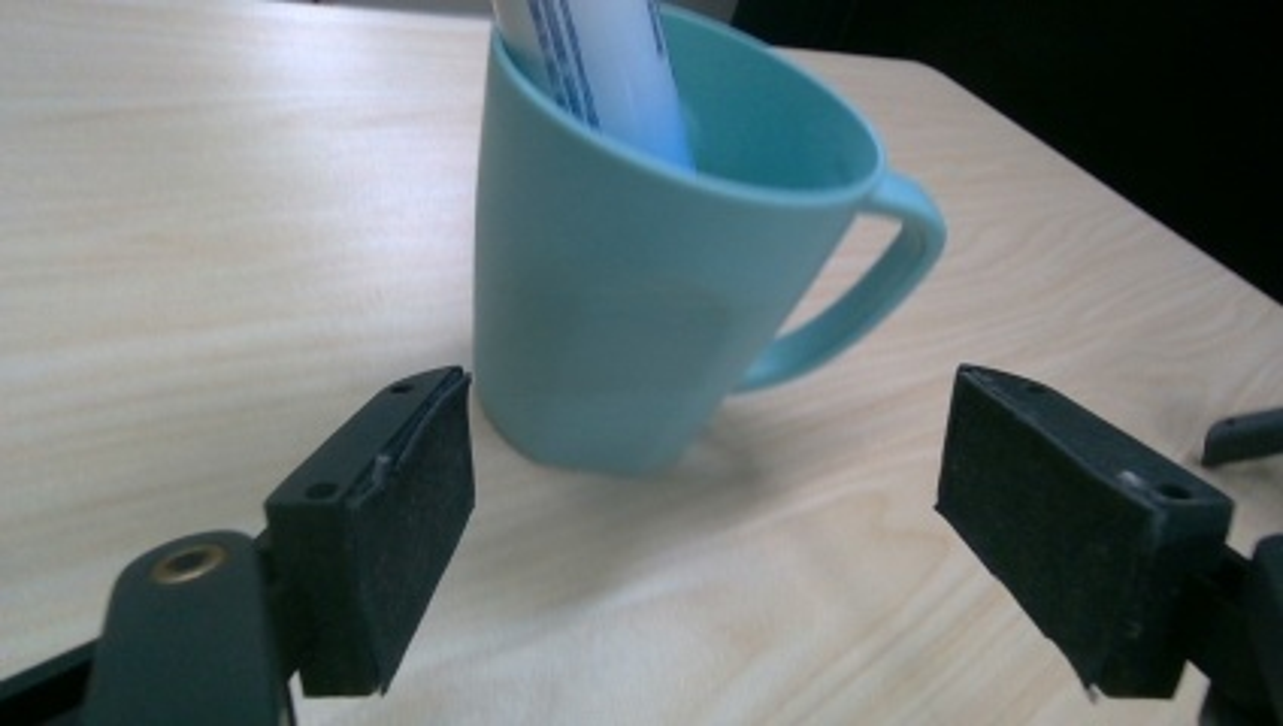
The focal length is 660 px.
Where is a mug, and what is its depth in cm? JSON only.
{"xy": [652, 261], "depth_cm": 12.2}
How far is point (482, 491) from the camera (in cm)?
17.3
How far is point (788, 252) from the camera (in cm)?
12.6
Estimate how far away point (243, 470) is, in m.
0.158
